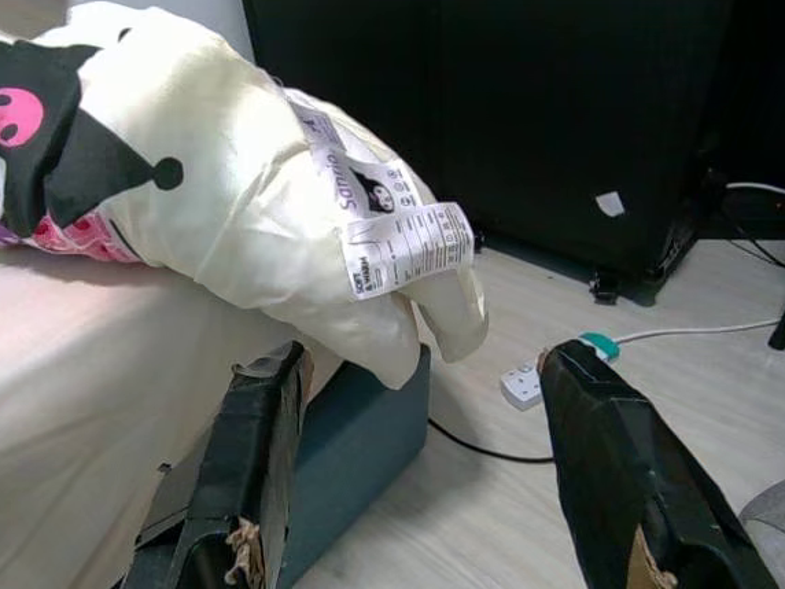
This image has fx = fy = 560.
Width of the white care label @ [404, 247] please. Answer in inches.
around 1.8 inches
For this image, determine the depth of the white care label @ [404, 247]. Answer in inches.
around 14.3 inches
